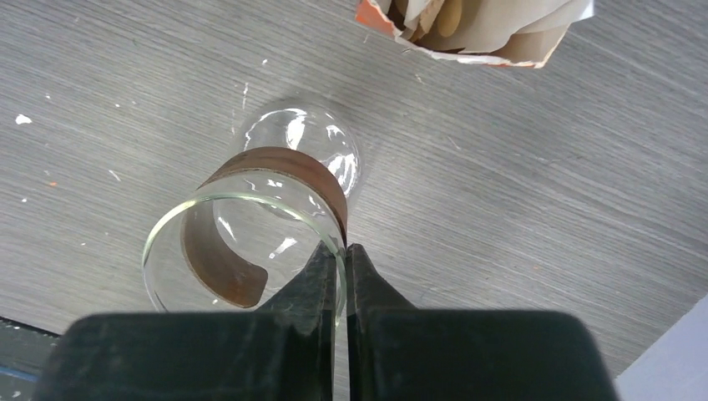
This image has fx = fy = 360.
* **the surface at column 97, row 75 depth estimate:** 0.227 meters.
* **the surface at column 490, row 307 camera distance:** 0.294 meters.
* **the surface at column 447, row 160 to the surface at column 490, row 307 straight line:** 0.133 meters.
